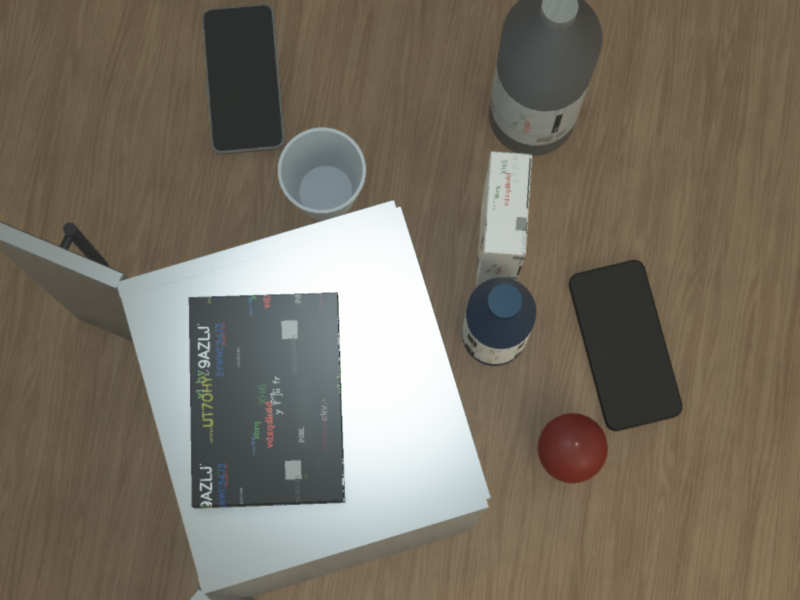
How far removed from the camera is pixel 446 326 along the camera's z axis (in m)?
1.675

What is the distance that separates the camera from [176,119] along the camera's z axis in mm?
1713

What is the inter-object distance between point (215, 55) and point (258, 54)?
4.3 cm

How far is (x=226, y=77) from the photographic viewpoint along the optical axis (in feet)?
5.617

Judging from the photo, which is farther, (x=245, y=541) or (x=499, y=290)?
(x=499, y=290)

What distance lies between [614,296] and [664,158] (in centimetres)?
15.2

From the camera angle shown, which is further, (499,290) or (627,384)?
(627,384)

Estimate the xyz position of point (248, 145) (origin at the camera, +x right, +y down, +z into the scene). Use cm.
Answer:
(-15.1, -15.4, 169.9)

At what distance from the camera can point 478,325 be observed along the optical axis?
60.41 inches

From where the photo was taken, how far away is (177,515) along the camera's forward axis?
1.643 metres

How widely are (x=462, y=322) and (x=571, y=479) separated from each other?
19.1cm

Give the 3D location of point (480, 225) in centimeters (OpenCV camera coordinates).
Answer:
(7.9, -7.3, 167.8)

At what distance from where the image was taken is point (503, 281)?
154.1 cm

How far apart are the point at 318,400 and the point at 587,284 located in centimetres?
49.7

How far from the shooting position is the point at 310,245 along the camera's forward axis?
1290 millimetres

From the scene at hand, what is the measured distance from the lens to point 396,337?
4.192ft

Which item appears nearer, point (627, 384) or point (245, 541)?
point (245, 541)
